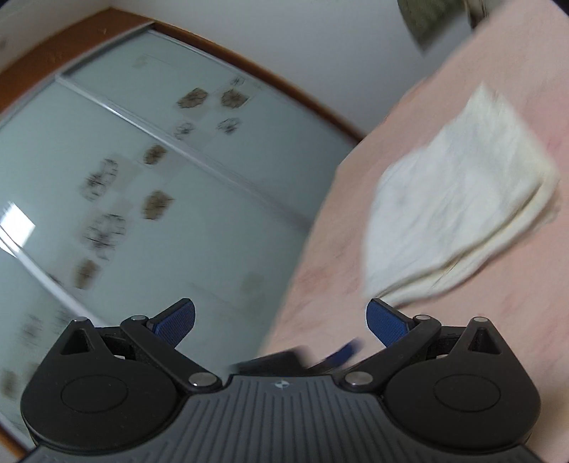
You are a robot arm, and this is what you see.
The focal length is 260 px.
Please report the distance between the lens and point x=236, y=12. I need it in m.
1.200
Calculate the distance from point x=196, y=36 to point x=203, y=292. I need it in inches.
66.4
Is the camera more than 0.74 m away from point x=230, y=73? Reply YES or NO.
YES
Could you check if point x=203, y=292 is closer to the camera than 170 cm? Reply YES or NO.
YES
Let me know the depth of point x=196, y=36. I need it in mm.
1384
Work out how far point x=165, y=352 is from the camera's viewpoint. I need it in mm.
69
